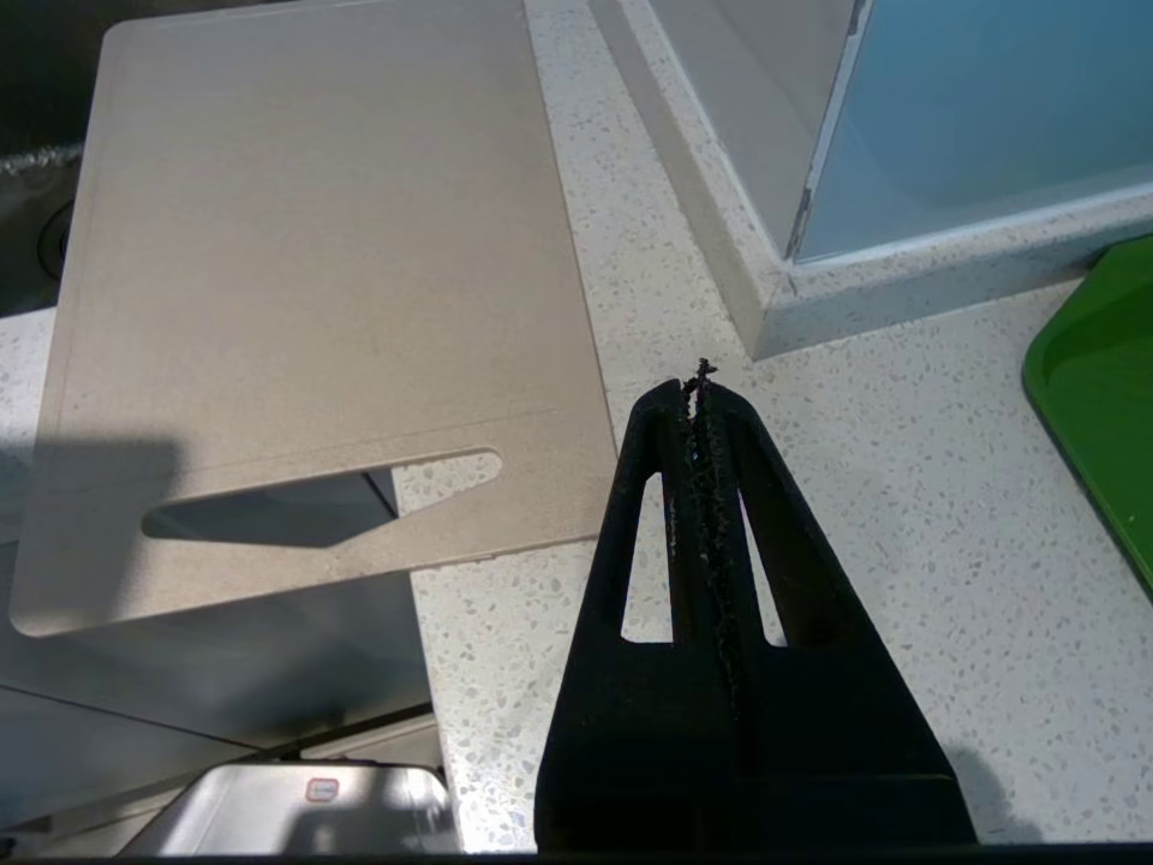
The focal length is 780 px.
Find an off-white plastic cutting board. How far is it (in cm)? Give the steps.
Pixel: (327, 278)
Opposite edges: (53, 336), (572, 243)
Size in the image = sqrt((572 - 53)**2 + (336 - 243)**2) = 527 px
True size ~ 26.8 cm
Depth = focal length * true size / size in the image = 780 * 26.8 / 527 = 39.7 cm
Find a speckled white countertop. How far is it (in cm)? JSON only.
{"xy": [902, 503], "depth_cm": 32.8}
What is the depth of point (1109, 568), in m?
0.31
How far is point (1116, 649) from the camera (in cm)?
29.8
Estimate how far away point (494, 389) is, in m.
0.36
